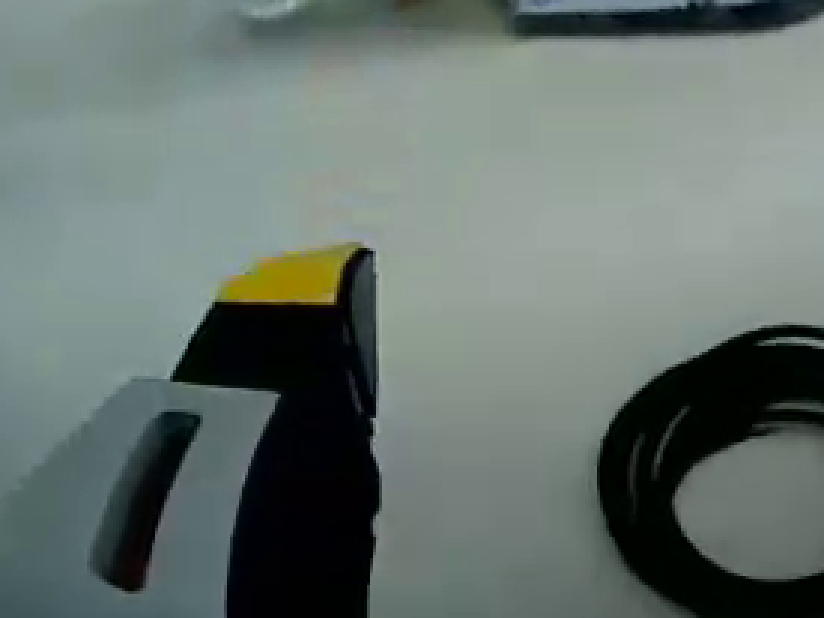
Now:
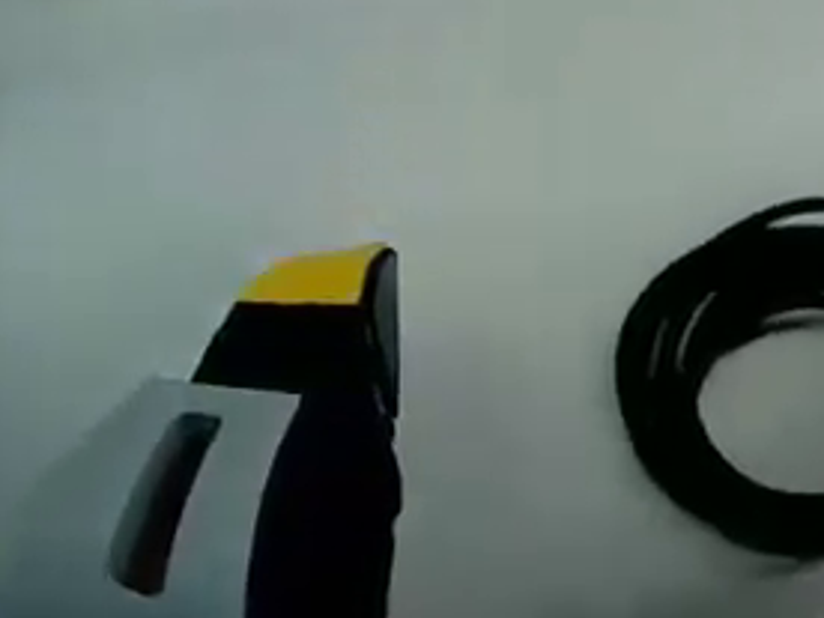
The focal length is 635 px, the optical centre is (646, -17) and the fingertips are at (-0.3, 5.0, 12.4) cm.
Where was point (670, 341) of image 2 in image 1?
[646, 452]
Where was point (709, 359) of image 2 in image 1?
[683, 466]
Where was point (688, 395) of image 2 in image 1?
[664, 498]
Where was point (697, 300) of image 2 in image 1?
[671, 414]
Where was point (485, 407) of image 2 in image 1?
[476, 506]
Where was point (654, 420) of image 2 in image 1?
[633, 520]
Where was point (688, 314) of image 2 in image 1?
[663, 428]
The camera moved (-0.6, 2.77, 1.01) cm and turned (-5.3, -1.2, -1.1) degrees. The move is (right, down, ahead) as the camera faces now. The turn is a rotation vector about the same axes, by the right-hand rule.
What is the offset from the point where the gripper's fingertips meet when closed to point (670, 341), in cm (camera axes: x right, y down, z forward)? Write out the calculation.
In image 1: (646, 452)
Lens distortion: too large to triangulate
Estimated depth ≈ 15.0 cm
Right of the camera ≈ 0.6 cm
Down from the camera ≈ 9.5 cm
Offset = (right, down, depth) - fingertips = (0.6, 9.5, 15.0) - (-0.3, 5.0, 12.4) = (0.9, 4.5, 2.6) cm
Between the fingers? no
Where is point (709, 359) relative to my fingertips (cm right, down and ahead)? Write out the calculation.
In image 1: (683, 466)
Lens distortion: too large to triangulate
Estimated depth ≈ 14.9 cm
Right of the camera ≈ 1.7 cm
Down from the camera ≈ 10.1 cm
Offset = (right, down, depth) - fingertips = (1.7, 10.1, 14.9) - (-0.3, 5.0, 12.4) = (2.0, 5.1, 2.5) cm
Between the fingers? no
